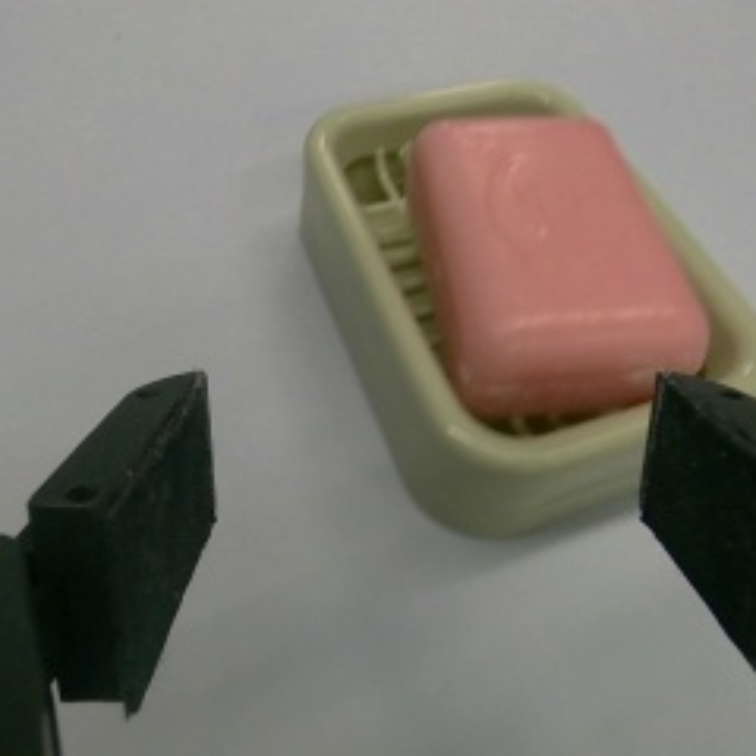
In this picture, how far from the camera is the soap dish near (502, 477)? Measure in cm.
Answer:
14.0 centimeters
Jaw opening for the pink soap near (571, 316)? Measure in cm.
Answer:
5.3 centimeters
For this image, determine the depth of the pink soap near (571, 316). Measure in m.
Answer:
0.140 meters
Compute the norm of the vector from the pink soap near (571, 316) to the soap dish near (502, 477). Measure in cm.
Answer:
3.6 centimeters
